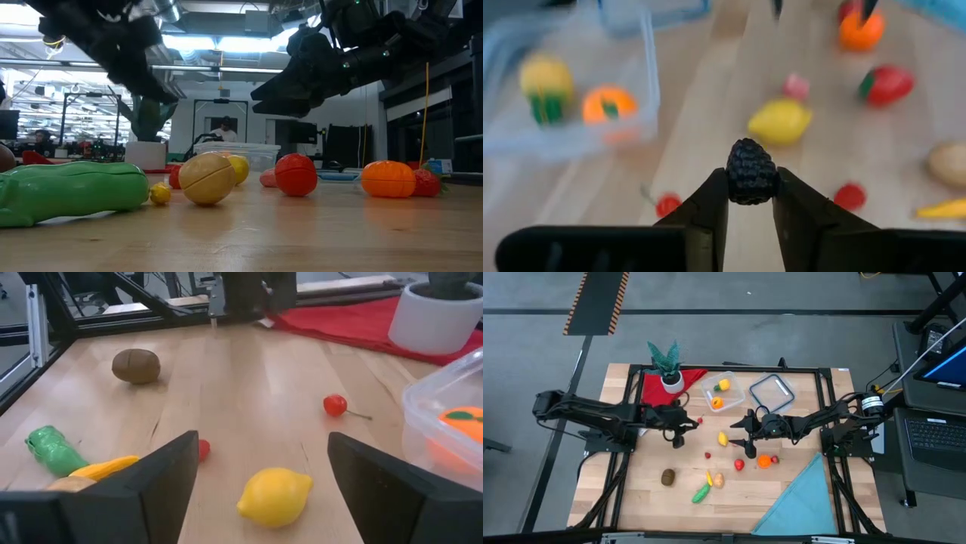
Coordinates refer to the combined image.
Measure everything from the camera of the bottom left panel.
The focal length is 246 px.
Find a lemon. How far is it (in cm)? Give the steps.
Location: (275, 497)
Edge pixels: (261, 525), (287, 468)
Apparent size = sqrt((287 - 261)^2 + (525 - 468)^2) = 63 px
Actual size ≈ 4.6 cm
Distance from the camera = focal length * actual size / apparent size = 246 * 4.6 / 63 = 18.0 cm
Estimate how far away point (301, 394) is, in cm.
31.4
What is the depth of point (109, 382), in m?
0.38
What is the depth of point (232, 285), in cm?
45.7
